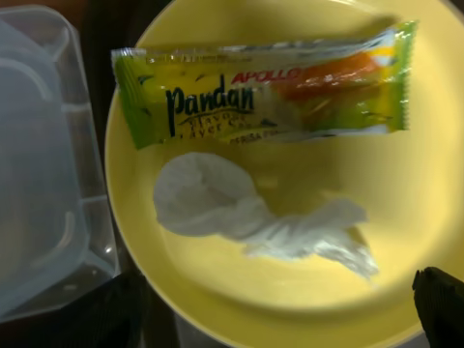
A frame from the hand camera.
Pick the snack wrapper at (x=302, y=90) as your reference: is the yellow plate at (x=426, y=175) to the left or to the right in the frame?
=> right
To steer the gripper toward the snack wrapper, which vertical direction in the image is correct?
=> up
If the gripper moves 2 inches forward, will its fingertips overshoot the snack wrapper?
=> no
